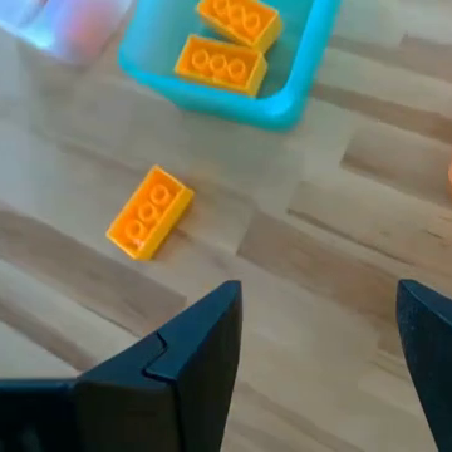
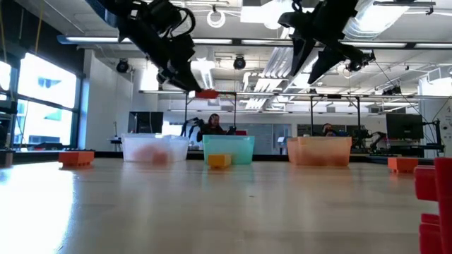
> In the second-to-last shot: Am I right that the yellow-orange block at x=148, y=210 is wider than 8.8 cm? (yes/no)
no
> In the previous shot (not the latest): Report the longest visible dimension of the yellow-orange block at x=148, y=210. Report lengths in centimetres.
about 6.6 cm
